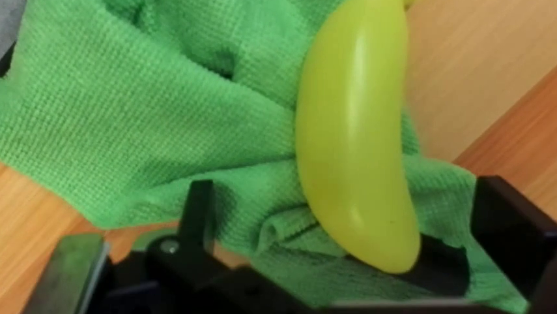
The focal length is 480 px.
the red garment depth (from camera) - red garment not found
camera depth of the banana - 139 millimetres
